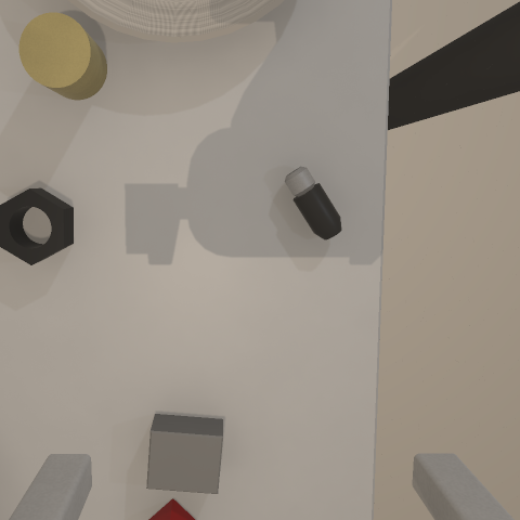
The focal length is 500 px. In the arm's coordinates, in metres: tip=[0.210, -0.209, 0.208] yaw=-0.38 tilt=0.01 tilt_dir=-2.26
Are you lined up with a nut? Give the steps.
Nut: at (16, 233)
Going straight down, the gripper lands at: (232, 306)
Offset right in the picture ≈ -0.128 m
Offset up in the picture ≈ 0.047 m
Picture right, in the arm's axes = (cos(yaw), sin(yaw)) = (cos(-0.38), sin(-0.38)) = (0.929, -0.371)
Picture up, in the arm's axes = (-sin(yaw), cos(yaw)) = (0.371, 0.929)
Move = offset right × picture right + offset up × picture up = -0.128 × (0.929, -0.371) + 0.047 × (0.371, 0.929) = (-0.101, 0.091) m
New position = tip + move = (0.210, -0.209) + (-0.101, 0.091) = (0.109, -0.118) m
Length of the move = √((-0.101)² + 0.091²) = 0.136 m
Lined up (within 0.02 m)? 0.136 ≥ 0.02, so no
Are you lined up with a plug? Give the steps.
Plug: at (313, 204)
Going straight down, the gripper lands at: (232, 306)
Offset right in the picture ≈ 0.045 m
Offset up in the picture ≈ 0.064 m
Picture right, in the arm's axes = (cos(yaw), sin(yaw)) = (cos(-0.38), sin(-0.38)) = (0.929, -0.371)
Picture up, in the arm's axes = (-sin(yaw), cos(yaw)) = (0.371, 0.929)
Move = offset right × picture right + offset up × picture up = 0.045 × (0.929, -0.371) + 0.064 × (0.371, 0.929) = (0.066, 0.043) m
New position = tip + move = (0.210, -0.209) + (0.066, 0.043) = (0.276, -0.166) m
Length of the move = √(0.066² + 0.043²) = 0.079 m
Lined up (within 0.02 m)? 0.079 ≥ 0.02, so no
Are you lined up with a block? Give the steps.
Block: at (185, 454)
Going straight down, the gripper lands at: (232, 306)
Offset right in the picture ≈ -0.029 m
Offset up in the picture ≈ -0.087 m
Picture right, in the arm's axes = (cos(yaw), sin(yaw)) = (cos(-0.38), sin(-0.38)) = (0.929, -0.371)
Picture up, in the arm's axes = (-sin(yaw), cos(yaw)) = (0.371, 0.929)
Move = offset right × picture right + offset up × picture up = -0.029 × (0.929, -0.371) + (-0.087) × (0.371, 0.929) = (-0.059, -0.070) m
New position = tip + move = (0.210, -0.209) + (-0.059, -0.070) = (0.151, -0.279) m
Length of the move = √((-0.059)² + (-0.070)²) = 0.092 m
Lined up (within 0.02 m)? 0.092 ≥ 0.02, so no
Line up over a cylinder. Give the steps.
Cylinder: at (63, 56)
Going straight down, the gripper lands at: (232, 306)
Offset right in the picture ≈ -0.088 m
Offset up in the picture ≈ 0.140 m
Picture right, in the arm's axes = (cos(yaw), sin(yaw)) = (cos(-0.38), sin(-0.38)) = (0.929, -0.371)
Picture up, in the arm's axes = (-sin(yaw), cos(yaw)) = (0.371, 0.929)
Move = offset right × picture right + offset up × picture up = -0.088 × (0.929, -0.371) + 0.140 × (0.371, 0.929) = (-0.030, 0.163) m
New position = tip + move = (0.210, -0.209) + (-0.030, 0.163) = (0.180, -0.046) m
Length of the move = √((-0.030)² + 0.163²) = 0.166 m
Already lined up (within 0.02 m)? 0.166 ≥ 0.02, so no
